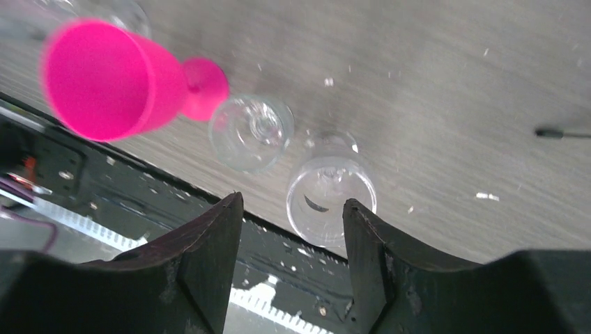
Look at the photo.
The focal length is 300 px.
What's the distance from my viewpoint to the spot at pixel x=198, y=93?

0.364 m

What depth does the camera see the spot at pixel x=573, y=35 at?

0.311 m

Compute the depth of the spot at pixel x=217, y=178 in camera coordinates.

0.392 m

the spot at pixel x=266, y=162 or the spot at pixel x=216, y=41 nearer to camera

The spot at pixel x=266, y=162

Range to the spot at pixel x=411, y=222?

0.377 m

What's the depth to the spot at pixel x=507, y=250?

0.372 m

